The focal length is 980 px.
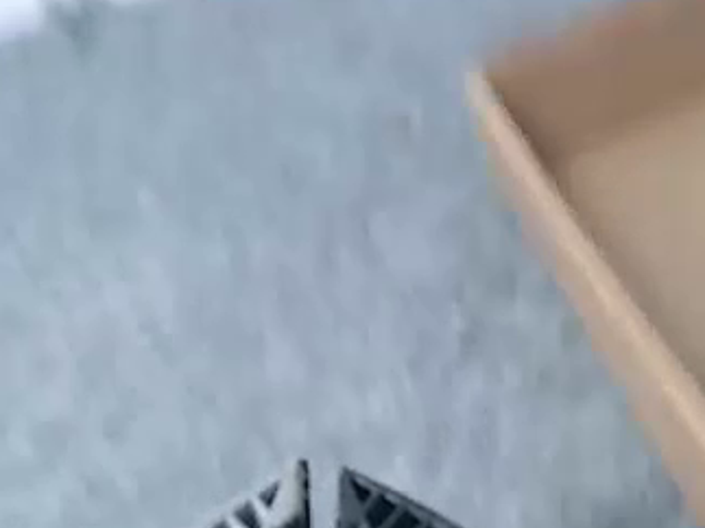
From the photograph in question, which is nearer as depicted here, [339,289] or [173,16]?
[339,289]

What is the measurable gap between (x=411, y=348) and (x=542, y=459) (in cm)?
5.3

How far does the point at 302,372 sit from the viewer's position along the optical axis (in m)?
0.279

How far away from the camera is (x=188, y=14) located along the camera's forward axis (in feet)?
1.375

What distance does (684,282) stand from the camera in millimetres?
262

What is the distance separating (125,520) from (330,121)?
0.514 ft

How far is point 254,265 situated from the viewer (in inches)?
12.32

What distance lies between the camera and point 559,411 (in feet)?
0.802

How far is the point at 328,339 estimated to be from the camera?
284 mm

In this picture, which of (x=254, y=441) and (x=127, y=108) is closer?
(x=254, y=441)

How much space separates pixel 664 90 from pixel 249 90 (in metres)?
0.154

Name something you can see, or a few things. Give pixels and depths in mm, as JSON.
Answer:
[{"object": "box", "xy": [636, 339], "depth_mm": 210}]

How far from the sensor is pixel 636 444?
230 millimetres

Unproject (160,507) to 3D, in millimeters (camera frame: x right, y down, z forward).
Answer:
(-51, 65, 264)

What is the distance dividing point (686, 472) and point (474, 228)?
10.9cm

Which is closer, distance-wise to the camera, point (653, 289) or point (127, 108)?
point (653, 289)

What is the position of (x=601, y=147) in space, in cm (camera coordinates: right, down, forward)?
(7.7, -3.6, 30.2)

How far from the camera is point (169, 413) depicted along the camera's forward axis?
28.4 cm
